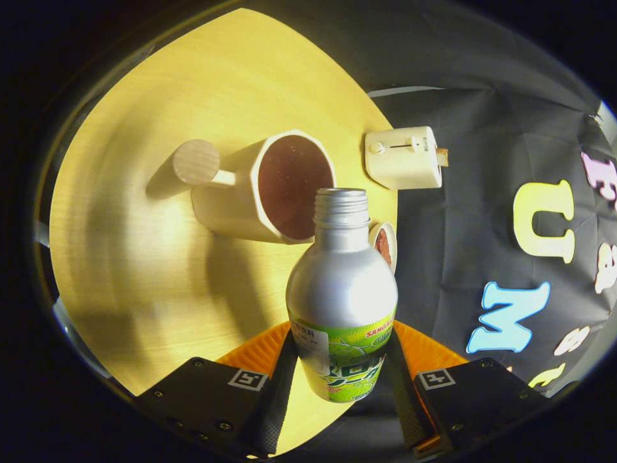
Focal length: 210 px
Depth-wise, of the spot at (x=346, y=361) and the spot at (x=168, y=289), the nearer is the spot at (x=346, y=361).
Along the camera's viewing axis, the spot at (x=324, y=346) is nine centimetres out.
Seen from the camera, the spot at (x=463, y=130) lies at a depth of fifty-eight centimetres.
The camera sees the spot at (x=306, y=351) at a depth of ten centimetres.
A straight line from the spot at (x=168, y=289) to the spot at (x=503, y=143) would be one hundred four centimetres long.
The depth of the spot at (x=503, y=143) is forty-seven centimetres.
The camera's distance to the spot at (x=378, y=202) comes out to fifty-three centimetres.
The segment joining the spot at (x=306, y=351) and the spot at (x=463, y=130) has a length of ninety-five centimetres.
